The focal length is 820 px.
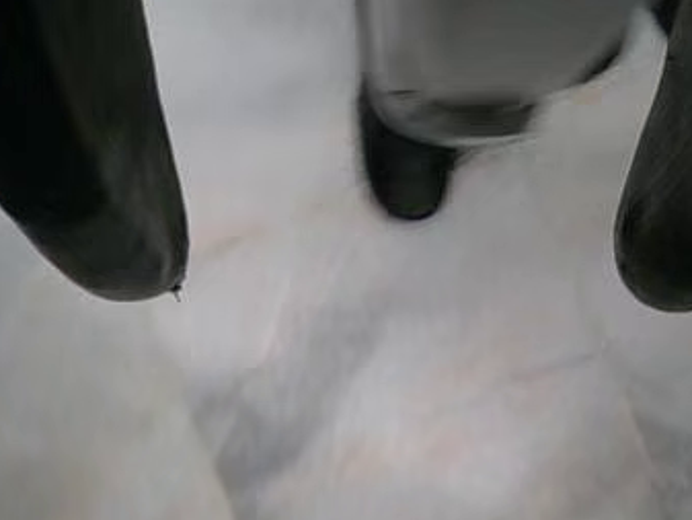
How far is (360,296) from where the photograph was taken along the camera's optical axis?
0.633m

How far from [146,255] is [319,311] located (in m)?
0.543

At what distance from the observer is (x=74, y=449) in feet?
2.085

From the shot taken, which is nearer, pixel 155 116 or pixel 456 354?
pixel 155 116

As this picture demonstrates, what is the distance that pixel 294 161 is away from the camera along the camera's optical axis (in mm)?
642

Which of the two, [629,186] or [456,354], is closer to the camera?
[629,186]

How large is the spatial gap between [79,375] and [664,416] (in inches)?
17.91

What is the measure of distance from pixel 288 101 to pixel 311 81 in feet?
0.075

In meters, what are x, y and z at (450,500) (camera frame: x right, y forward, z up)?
(0.081, 0.620, -0.187)

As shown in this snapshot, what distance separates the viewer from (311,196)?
640 millimetres

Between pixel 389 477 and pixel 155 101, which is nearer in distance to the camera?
pixel 155 101

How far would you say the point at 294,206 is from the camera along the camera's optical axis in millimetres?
641

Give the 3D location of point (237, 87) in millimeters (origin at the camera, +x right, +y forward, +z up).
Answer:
(-82, 647, 129)

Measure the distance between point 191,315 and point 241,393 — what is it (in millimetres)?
71

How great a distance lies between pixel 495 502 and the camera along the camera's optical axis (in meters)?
0.618

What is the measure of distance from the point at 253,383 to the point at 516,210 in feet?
0.792

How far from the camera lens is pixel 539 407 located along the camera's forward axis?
24.45 inches

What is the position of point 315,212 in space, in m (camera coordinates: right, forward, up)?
(-0.023, 0.639, 0.035)

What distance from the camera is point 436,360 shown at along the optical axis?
626mm

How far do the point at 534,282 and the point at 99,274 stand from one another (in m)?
0.561

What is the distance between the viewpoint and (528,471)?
0.618m
